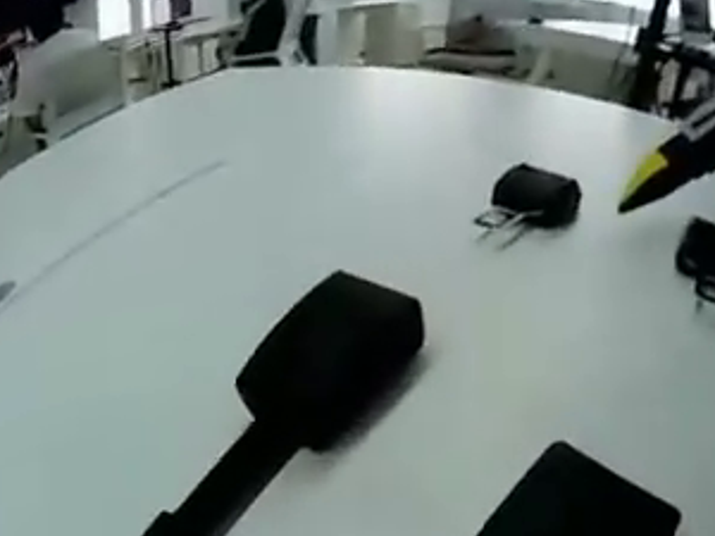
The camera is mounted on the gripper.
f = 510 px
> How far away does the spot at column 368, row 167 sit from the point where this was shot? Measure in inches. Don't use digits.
Seventeen inches.
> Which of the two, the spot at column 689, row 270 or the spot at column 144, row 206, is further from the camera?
The spot at column 144, row 206.
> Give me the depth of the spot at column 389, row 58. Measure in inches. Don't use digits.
One hundred fifty-seven inches.
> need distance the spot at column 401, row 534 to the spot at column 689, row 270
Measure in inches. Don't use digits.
Nine inches.
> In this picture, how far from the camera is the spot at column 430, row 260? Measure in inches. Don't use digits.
Eleven inches.
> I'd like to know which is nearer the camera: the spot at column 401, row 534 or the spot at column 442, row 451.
The spot at column 401, row 534.
